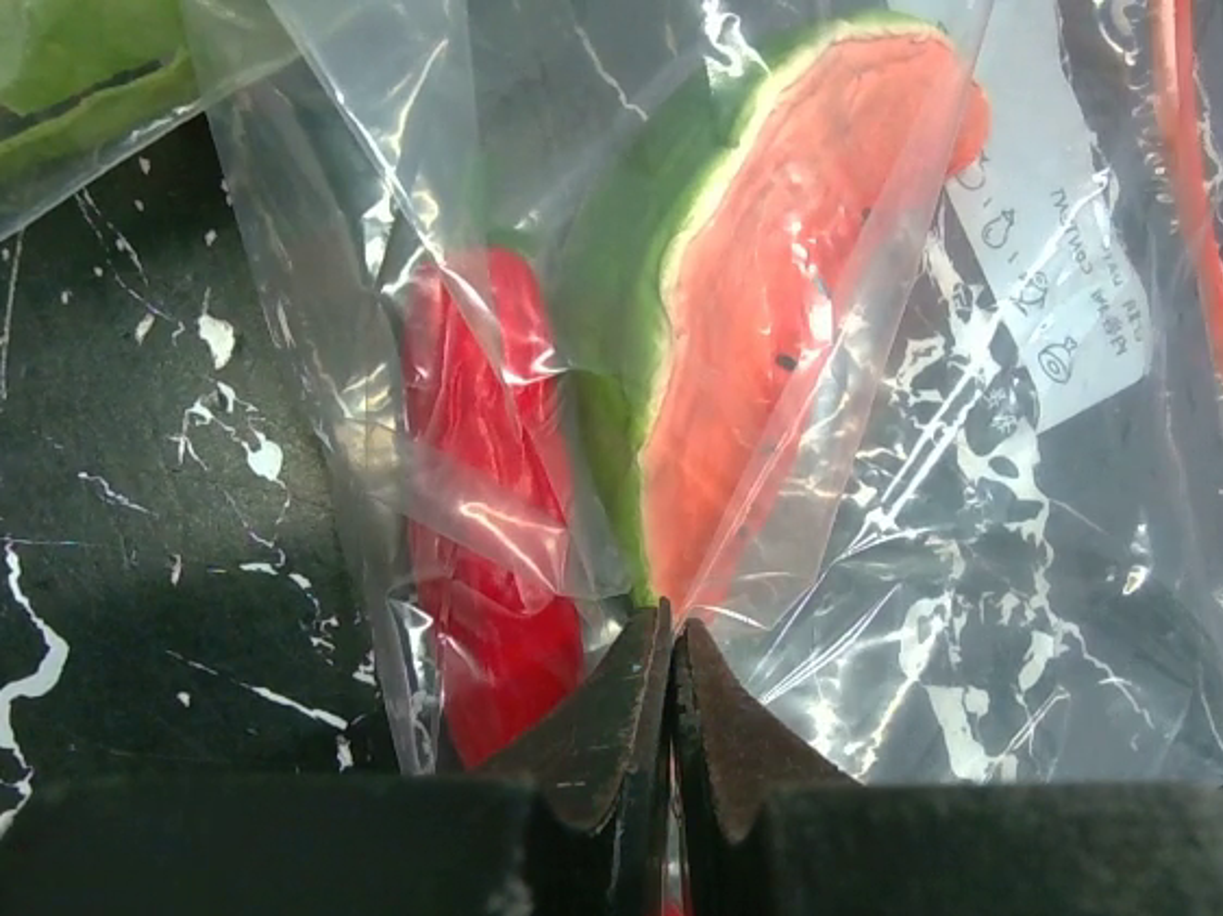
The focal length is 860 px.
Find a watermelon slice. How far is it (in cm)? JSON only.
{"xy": [708, 249], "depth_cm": 16.0}
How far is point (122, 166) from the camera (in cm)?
14.2
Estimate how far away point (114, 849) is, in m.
0.03
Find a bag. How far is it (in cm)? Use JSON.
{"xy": [997, 462], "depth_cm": 21.4}
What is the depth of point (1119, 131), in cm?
22.7
